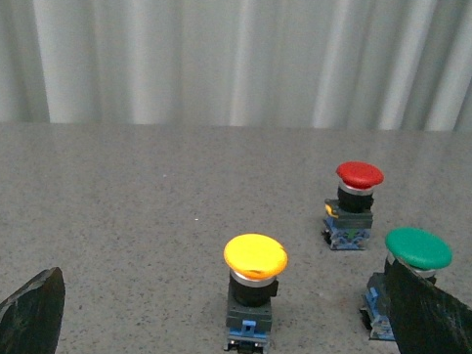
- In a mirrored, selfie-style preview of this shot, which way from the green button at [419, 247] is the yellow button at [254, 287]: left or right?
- right
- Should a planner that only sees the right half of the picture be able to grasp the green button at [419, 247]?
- yes
